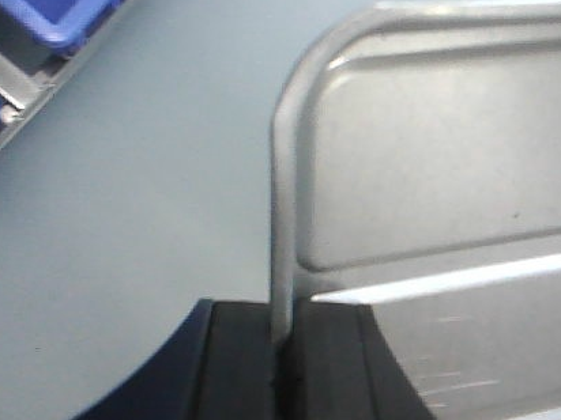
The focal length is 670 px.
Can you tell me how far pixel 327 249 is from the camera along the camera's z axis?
15.3cm

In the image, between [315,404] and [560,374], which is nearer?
[315,404]

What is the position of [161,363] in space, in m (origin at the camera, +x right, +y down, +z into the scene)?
(-0.017, 0.022, 0.094)

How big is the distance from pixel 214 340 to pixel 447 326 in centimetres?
9.3

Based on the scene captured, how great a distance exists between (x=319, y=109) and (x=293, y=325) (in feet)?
0.154

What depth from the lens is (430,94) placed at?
0.496 feet

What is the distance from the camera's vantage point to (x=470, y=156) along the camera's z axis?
6.43 inches

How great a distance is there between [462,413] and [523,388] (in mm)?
21

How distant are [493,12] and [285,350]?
78 mm

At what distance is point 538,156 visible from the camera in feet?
0.545

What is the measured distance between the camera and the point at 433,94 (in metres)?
0.151

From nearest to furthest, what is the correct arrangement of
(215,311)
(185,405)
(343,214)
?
(185,405) → (215,311) → (343,214)

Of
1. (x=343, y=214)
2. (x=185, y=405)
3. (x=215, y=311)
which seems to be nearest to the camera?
(x=185, y=405)

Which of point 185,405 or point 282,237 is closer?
point 185,405

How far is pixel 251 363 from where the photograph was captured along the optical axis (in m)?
0.097

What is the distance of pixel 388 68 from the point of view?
14.0 cm

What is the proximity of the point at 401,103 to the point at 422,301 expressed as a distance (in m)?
0.053

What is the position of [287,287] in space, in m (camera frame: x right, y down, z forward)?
(0.001, 0.014, 0.120)

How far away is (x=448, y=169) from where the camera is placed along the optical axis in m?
0.163

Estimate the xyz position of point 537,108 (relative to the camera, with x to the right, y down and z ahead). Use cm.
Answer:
(6.0, -2.4, 15.9)

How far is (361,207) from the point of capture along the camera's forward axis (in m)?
0.155

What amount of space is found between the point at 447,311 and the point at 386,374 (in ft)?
0.281
